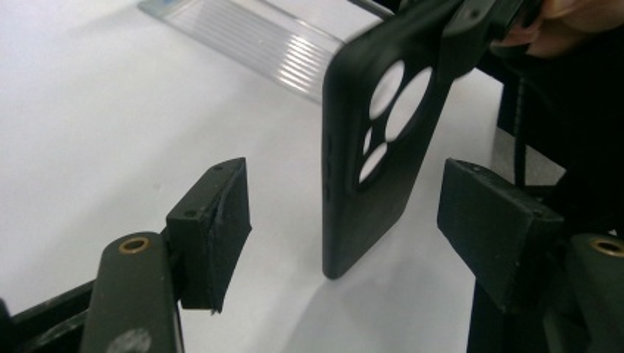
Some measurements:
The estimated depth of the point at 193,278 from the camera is 73 millimeters.
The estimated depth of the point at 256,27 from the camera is 362 millimeters.
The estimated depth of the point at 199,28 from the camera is 334 millimeters.
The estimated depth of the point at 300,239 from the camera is 235 millimeters.
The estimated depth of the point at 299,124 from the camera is 299 millimeters.
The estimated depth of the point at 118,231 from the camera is 202 millimeters.
